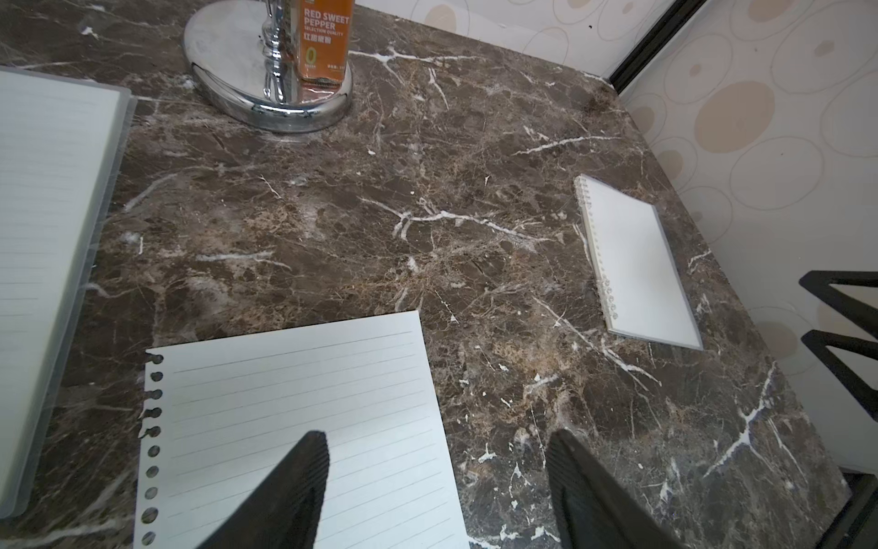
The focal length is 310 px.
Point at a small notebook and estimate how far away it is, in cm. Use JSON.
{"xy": [637, 266], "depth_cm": 40.2}
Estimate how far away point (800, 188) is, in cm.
46.4
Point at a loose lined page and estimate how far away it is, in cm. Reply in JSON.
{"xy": [294, 428], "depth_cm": 19.6}
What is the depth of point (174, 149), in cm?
23.9
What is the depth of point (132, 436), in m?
0.167
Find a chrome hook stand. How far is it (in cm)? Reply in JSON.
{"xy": [265, 86], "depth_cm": 27.0}
